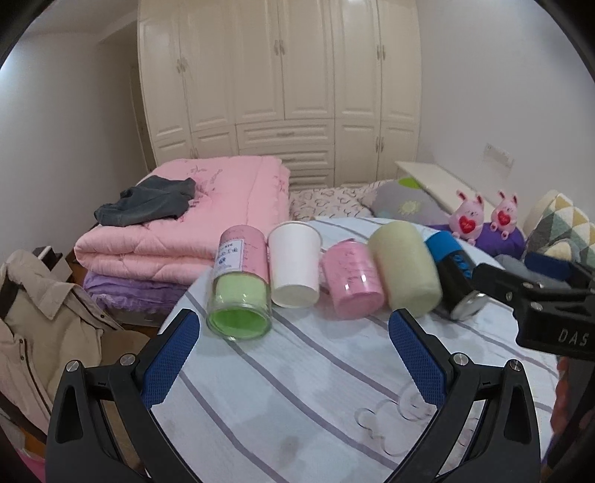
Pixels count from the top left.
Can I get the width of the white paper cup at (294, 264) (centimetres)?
5.7 centimetres
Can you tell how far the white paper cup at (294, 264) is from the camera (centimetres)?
24.7 centimetres
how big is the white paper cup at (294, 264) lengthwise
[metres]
0.104 metres
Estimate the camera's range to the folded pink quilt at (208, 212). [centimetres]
81.1 centimetres
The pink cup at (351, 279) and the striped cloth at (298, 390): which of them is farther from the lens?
the pink cup
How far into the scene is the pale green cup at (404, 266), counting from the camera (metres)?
0.228 metres
